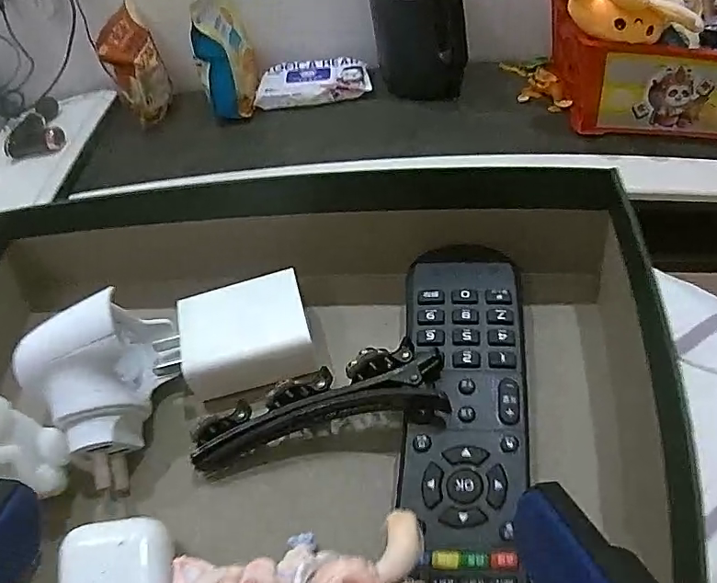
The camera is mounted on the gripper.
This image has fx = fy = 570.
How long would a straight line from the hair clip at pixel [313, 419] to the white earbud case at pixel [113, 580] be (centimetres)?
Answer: 8.7 cm
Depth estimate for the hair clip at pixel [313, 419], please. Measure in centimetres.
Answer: 18.9 cm
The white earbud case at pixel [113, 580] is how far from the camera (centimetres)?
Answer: 15.3 cm
